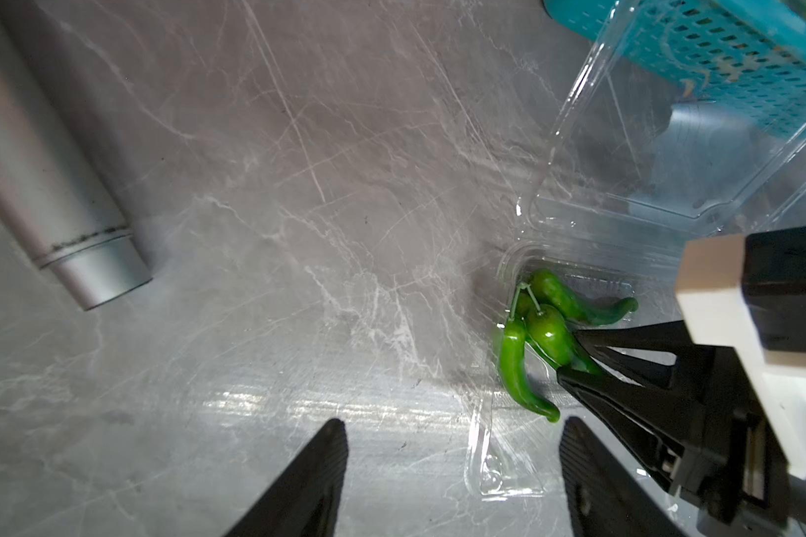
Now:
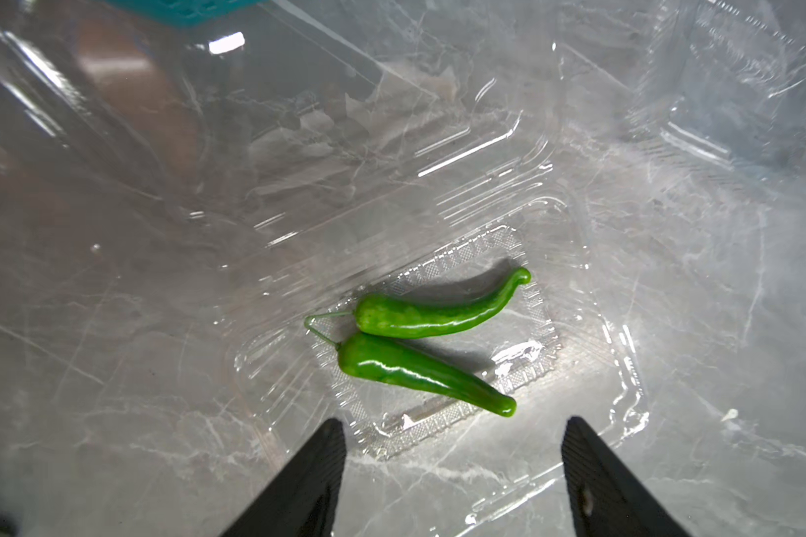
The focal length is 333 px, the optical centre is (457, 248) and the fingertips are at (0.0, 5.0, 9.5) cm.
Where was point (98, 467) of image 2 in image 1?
[266, 268]
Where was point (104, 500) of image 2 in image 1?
[248, 300]
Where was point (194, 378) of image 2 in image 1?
[391, 248]
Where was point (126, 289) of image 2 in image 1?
[394, 143]
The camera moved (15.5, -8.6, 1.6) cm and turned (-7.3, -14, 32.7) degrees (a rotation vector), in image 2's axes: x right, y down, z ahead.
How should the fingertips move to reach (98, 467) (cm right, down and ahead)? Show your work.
In image 1: (266, 268)
Lens distortion: small
With the camera's turn undone = (266, 268) rotated by (7.3, 14, -32.7) degrees = (385, 296)
Parallax in x = 385 - 98 = 287 px
Pixels from centre = 385 - 457 = -72 px
Depth = (focal length × move right - pixels from centre × move ahead) / parallax = (333 × 15.5 - (-72) × 1.6) / 287 = (5161.5 - (-115.2)) / 287 = 5276.7 / 287 = 18.4 cm
Right of the camera ≈ -19.9 cm
Down from the camera ≈ 11.4 cm
Offset = (right, down, depth) - fingertips = (-19.9, 11.4, 18.4) - (0.0, 5.0, 9.5) = (-19.9, 6.4, 8.9) cm
Between the fingers? no
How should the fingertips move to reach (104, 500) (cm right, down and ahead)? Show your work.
In image 1: (248, 300)
Lens distortion: small
With the camera's turn undone = (248, 300) rotated by (7.3, 14, -32.7) degrees = (389, 327)
Parallax in x = 389 - 104 = 285 px
Pixels from centre = 389 - 457 = -68 px
Depth = (focal length × move right - pixels from centre × move ahead) / parallax = (333 × 15.5 - (-68) × 1.6) / 285 = (5161.5 - (-108.8)) / 285 = 5270.3 / 285 = 18.5 cm
Right of the camera ≈ -19.7 cm
Down from the camera ≈ 13.2 cm
Offset = (right, down, depth) - fingertips = (-19.7, 13.2, 18.5) - (0.0, 5.0, 9.5) = (-19.7, 8.2, 9.0) cm
Between the fingers? no
